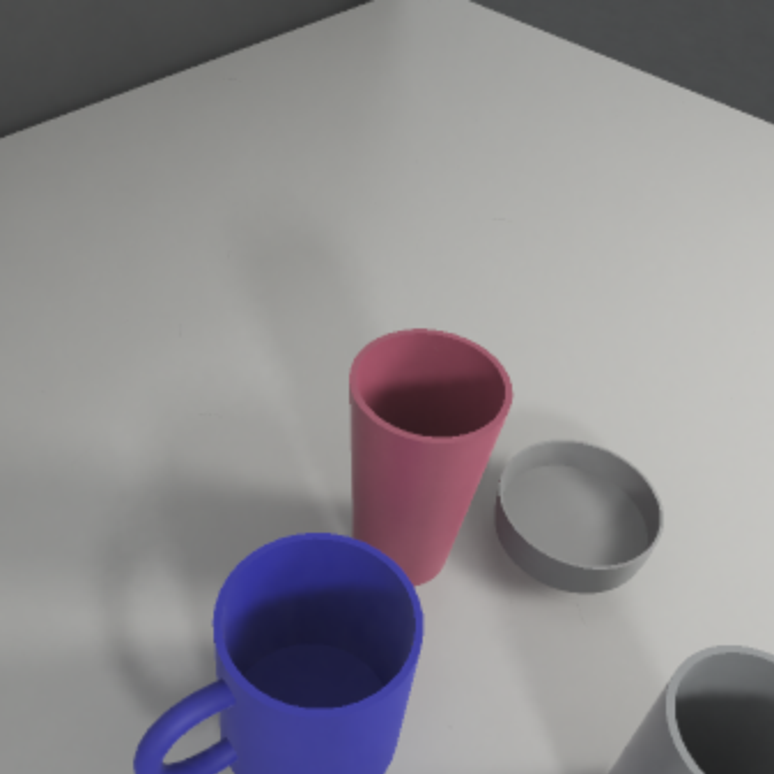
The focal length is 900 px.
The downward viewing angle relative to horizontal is 44°.
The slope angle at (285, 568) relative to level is 90°.
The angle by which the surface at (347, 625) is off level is 90°.
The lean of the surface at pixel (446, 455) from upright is 5°.
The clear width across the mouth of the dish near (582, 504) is 7.8cm.
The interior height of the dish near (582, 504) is 1.7cm.
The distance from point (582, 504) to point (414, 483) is 14.0cm.
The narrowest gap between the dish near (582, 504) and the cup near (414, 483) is 2.3cm.
